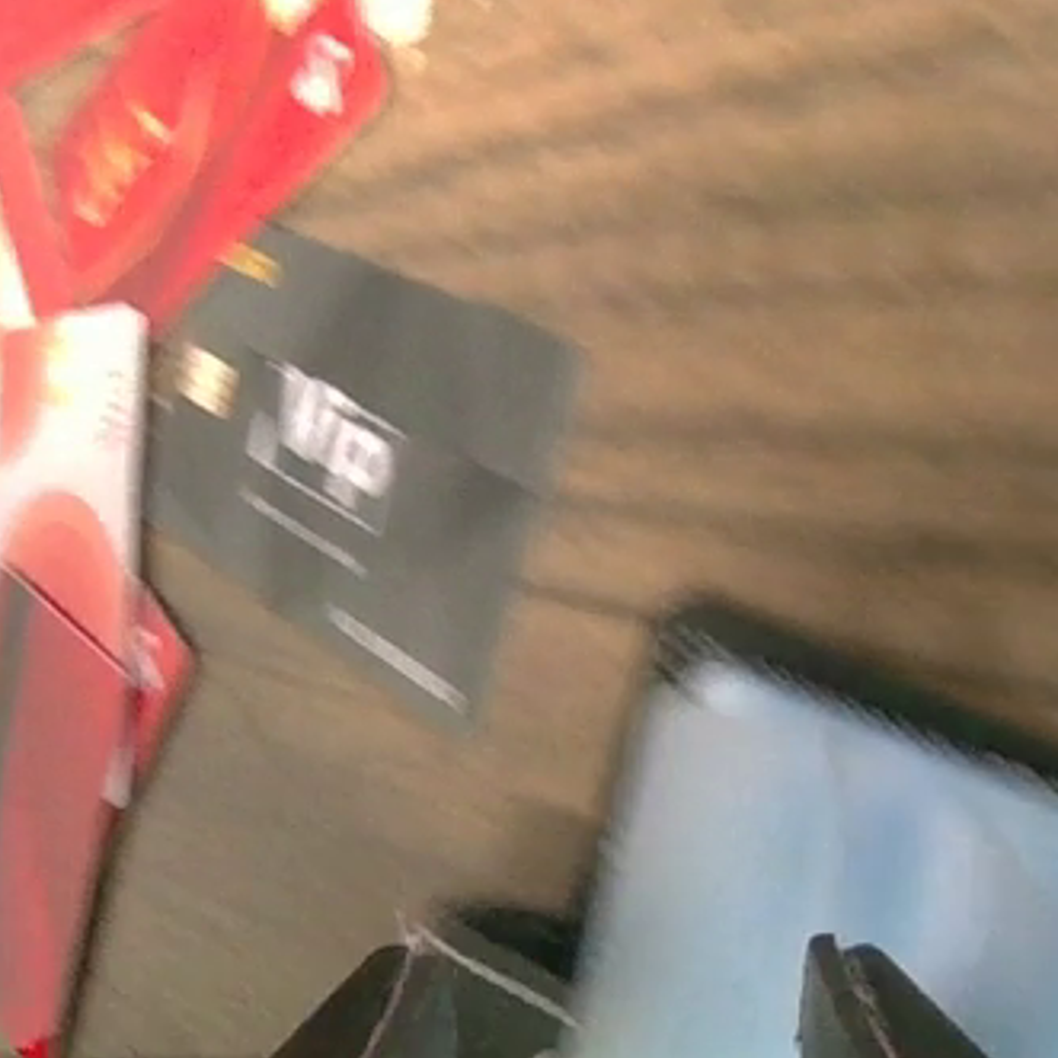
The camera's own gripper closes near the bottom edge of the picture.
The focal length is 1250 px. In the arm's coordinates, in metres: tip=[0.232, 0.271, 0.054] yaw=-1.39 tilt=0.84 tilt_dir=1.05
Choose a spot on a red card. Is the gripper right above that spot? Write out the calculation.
Red card: at (23, 845)
Spot straight below the gripper: (827, 951)
Error right in the picture ≈ -0.180 m
Error up in the picture ≈ -0.009 m, after correcting for the viewing angle (in raw pixels, the point is above the landing spot)
Picture right, in the arm's axes = (cos(yaw), sin(yaw)) = (cos(-1.39), sin(-1.39)) = (0.180, -0.984)
Picture up, in the arm's axes = (-sin(yaw), cos(yaw)) = (0.984, 0.180)
Move = error right × picture right + error up × picture up = -0.180 × (0.180, -0.984) + (-0.009) × (0.984, 0.180) = (-0.041, 0.175) m
Goal = tip + move = (0.232, 0.271) + (-0.041, 0.175) = (0.191, 0.446) m
Length of the move = √((-0.041)² + 0.175²) = 0.180 m
Lined up (within 0.02 m)? 0.180 ≥ 0.02, so no
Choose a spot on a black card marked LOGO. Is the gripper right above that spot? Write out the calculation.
Black card marked LOGO: at (330, 445)
Spot straight below the gripper: (827, 951)
Error right in the picture ≈ -0.085 m
Error up in the picture ≈ 0.058 m
Picture right, in the arm's axes = (cos(yaw), sin(yaw)) = (cos(-1.39), sin(-1.39)) = (0.180, -0.984)
Picture up, in the arm's axes = (-sin(yaw), cos(yaw)) = (0.984, 0.180)
Move = error right × picture right + error up × picture up = -0.085 × (0.180, -0.984) + 0.058 × (0.984, 0.180) = (0.042, 0.094) m
Goal = tip + move = (0.232, 0.271) + (0.042, 0.094) = (0.274, 0.365) m
Length of the move = √(0.042² + 0.094²) = 0.103 m
Lined up (within 0.02 m)? 0.103 ≥ 0.02, so no
